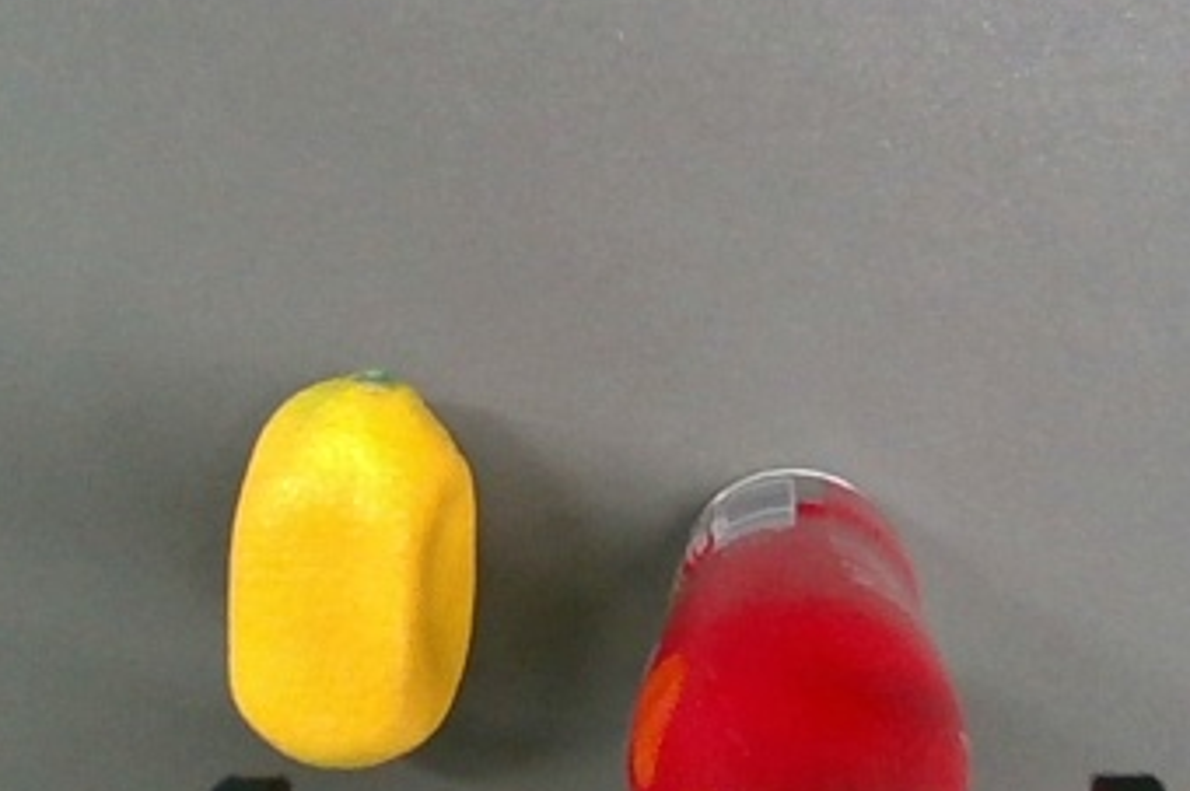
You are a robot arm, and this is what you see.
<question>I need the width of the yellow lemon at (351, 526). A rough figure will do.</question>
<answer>0.05 metres, roughly.</answer>
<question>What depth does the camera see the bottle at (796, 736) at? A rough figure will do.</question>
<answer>0.16 metres or so.</answer>
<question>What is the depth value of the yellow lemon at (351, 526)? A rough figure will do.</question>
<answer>Close to 0.25 metres.</answer>
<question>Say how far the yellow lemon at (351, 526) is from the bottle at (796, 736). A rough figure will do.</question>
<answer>Approximately 0.12 metres.</answer>
